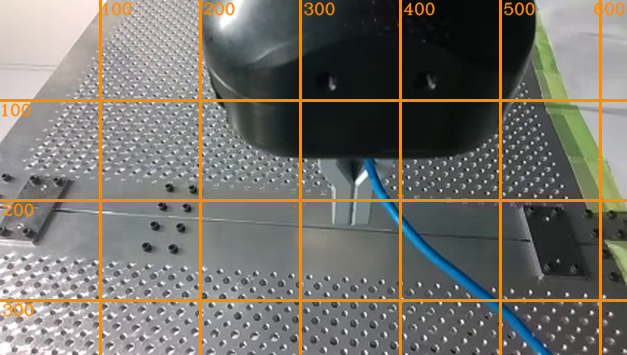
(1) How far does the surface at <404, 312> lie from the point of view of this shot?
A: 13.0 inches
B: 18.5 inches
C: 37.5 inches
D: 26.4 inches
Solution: B
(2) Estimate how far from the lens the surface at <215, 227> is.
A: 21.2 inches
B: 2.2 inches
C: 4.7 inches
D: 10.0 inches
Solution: A
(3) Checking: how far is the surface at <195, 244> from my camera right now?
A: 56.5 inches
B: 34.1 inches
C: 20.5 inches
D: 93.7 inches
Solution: C
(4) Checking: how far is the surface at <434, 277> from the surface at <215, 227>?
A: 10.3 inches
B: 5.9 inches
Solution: A
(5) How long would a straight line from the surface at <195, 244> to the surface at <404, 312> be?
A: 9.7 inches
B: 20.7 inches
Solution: A
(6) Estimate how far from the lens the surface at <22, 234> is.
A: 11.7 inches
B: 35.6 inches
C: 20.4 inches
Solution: C
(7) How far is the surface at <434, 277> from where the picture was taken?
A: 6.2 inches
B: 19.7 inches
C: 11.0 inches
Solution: B
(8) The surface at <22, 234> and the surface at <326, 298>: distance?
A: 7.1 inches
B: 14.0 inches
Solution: B
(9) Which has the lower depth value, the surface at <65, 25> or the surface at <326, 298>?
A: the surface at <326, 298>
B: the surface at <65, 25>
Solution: A
